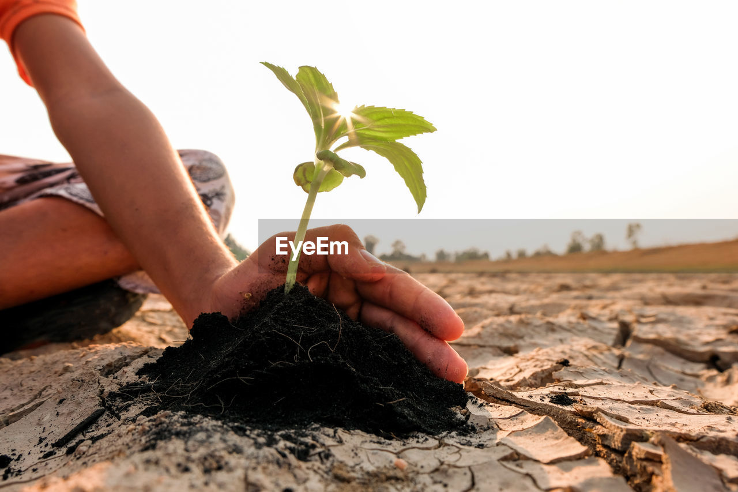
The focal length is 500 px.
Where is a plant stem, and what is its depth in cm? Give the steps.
Position in the image: (305, 224)
Edges: (286, 293), (321, 160)
Apparent size = √((321 − 286)² + (293 − 160)²) = 138 px
Actual size ≈ 9.0 cm
Depth = focal length × actual size / apparent size = 500 × 9.0 / 138 = 32.6 cm
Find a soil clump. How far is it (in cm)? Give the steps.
Position in the image: (299, 374)
Edges: (145, 365), (464, 392)
Apparent size = √((464 − 145)² + (392 − 365)²) = 320 px
Actual size ≈ 18.9 cm
Depth = focal length × actual size / apparent size = 500 × 18.9 / 320 = 29.5 cm
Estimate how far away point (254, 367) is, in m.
0.285
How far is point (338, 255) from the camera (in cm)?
35.3
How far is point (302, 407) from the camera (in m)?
0.279
